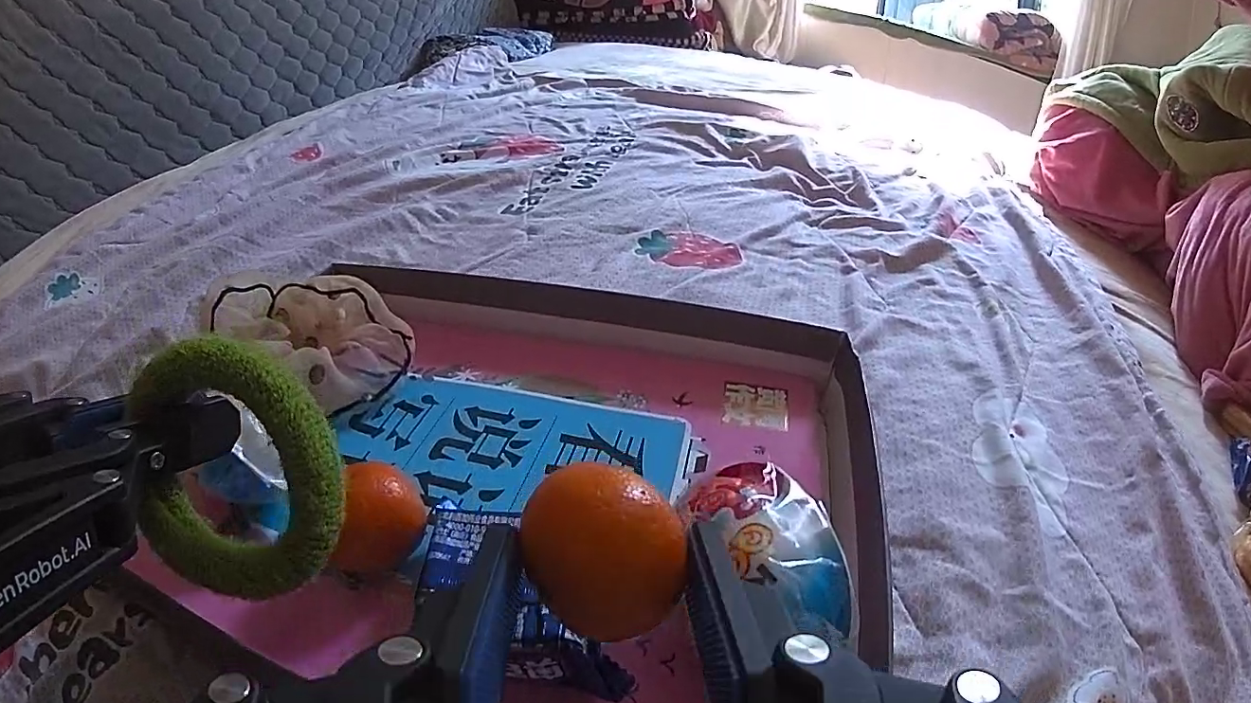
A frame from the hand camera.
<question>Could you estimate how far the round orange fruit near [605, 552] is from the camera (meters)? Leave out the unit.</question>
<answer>0.106</answer>
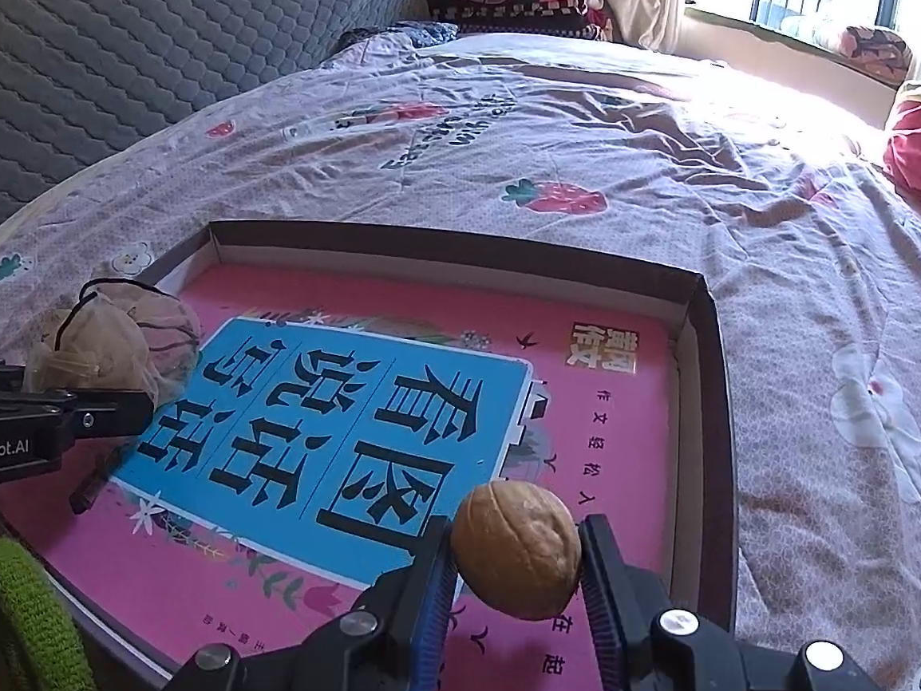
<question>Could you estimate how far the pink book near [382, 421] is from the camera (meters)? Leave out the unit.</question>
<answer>0.183</answer>
